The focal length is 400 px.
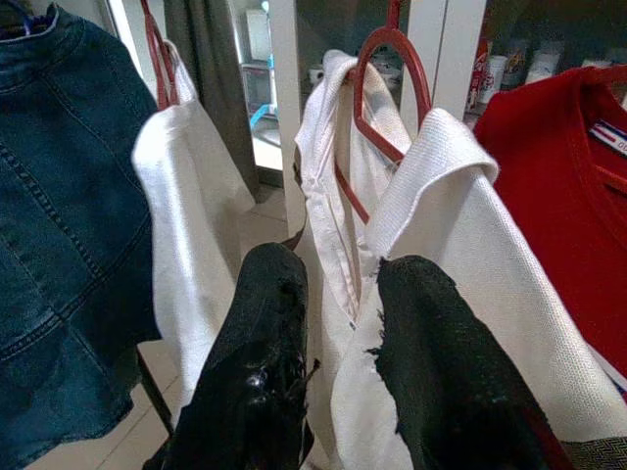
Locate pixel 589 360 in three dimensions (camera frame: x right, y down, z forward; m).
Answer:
(0.086, 0.041, 0.123)

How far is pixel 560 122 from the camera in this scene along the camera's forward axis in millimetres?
224

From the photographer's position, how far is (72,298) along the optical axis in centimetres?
36.6

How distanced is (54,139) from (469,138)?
0.370 meters

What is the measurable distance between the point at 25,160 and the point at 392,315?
372 mm

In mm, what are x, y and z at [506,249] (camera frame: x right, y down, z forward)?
(69, 7, 139)

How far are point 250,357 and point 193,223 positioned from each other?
193 millimetres

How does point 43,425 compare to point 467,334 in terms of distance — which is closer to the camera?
point 467,334

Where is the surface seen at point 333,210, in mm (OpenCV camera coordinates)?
(14, -14, 275)

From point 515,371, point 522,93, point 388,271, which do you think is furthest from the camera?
point 522,93

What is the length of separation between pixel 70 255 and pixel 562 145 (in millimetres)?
403

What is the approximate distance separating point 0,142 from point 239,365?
366mm

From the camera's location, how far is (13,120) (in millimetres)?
329

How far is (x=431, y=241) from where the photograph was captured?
0.164 m

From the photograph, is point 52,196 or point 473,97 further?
point 473,97

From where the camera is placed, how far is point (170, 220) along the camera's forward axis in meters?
0.234

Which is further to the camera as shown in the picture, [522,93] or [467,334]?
[522,93]

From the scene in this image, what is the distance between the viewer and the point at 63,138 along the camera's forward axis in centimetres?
37.1

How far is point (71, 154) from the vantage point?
0.377m

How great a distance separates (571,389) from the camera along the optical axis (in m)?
0.125

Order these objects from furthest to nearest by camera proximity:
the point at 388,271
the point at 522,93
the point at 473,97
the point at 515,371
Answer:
the point at 473,97 > the point at 522,93 > the point at 388,271 > the point at 515,371

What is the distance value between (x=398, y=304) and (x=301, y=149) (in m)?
0.224

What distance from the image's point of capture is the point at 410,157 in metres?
0.161
